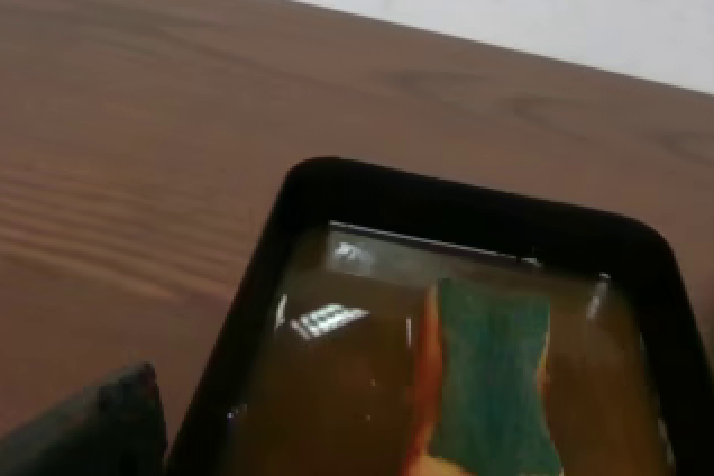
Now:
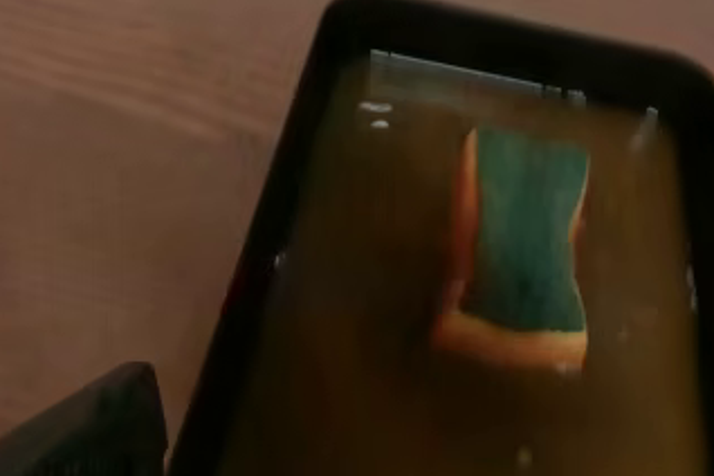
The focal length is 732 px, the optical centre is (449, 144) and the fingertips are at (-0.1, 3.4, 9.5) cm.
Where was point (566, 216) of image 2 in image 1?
[533, 363]
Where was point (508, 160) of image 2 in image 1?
[470, 307]
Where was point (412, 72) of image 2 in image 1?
[369, 242]
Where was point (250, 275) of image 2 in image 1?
[202, 425]
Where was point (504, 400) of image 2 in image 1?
out of view
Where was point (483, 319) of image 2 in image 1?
[455, 464]
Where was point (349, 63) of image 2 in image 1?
[306, 233]
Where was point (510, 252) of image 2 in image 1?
[478, 397]
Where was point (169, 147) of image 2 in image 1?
[122, 308]
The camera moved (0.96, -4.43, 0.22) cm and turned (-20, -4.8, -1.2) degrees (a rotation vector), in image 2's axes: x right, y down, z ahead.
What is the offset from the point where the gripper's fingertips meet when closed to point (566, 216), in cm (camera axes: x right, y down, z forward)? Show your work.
Match in image 1: (533, 363)
Lens distortion: small
With the camera's turn undone = (533, 363) rotated by (20, 4.8, 1.2) degrees = (590, 104)
Shift in y = 104 − 216 = -112 px
Pixels from centre = 104 − 144 = -40 px
Depth = (focal length × move down − pixels from centre × move ahead) / shift = (732 × (-4.43) − (-40) × 0.22) / (-112) = (-3242.76 − (-8.8)) / (-112) = -3233.96 / (-112) = 28.9 cm
Right of the camera = (x − centre x) × depth / focal length = (566 − 449) × 28.9 / 732 = 4.6 cm
Down from the camera = (y − centre y) × depth / focal length = (216 − 144) × 28.9 / 732 = 2.8 cm
From the fingertips = (right, down, depth) − fingertips = (4.6, 2.8, 28.9) − (-0.1, 3.4, 9.5) = (4.7, -0.6, 19.4) cm
Between the fingers? no
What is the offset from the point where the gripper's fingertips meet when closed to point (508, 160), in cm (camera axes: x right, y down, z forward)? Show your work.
Match in image 1: (470, 307)
Lens distortion: small
With the camera's turn undone = (470, 307) rotated by (20, 4.8, 1.2) degrees = (531, 49)
Shift in y = 49 − 160 = -111 px
Pixels from centre = 49 − 144 = -95 px
Depth = (focal length × move down − pixels from centre × move ahead) / shift = (732 × (-4.43) − (-95) × 0.22) / (-111) = (-3242.76 − (-20.9)) / (-111) = -3221.86 / (-111) = 29.0 cm
Right of the camera = (x − centre x) × depth / focal length = (508 − 449) × 29.0 / 732 = 2.3 cm
Down from the camera = (y − centre y) × depth / focal length = (160 − 144) × 29.0 / 732 = 0.6 cm
From the fingertips = (right, down, depth) − fingertips = (2.3, 0.6, 29.0) − (-0.1, 3.4, 9.5) = (2.4, -2.8, 19.5) cm
Between the fingers? no
